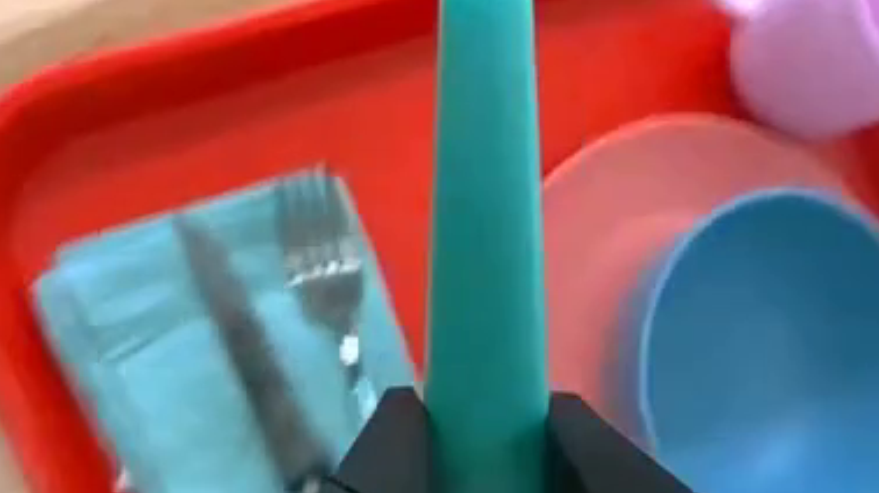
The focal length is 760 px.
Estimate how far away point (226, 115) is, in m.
0.311
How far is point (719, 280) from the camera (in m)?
0.340
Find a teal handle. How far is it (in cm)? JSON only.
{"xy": [487, 229], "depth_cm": 9.8}
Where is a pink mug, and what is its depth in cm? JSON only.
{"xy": [863, 15], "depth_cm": 29.9}
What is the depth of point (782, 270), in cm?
33.7
